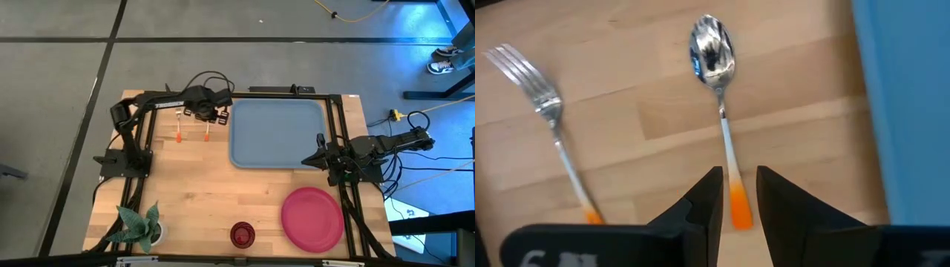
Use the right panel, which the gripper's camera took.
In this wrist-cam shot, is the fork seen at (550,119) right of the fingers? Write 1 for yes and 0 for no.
0

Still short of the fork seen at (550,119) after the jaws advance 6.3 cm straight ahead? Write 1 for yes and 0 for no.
1

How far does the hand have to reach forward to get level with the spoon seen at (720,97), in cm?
9.8 cm

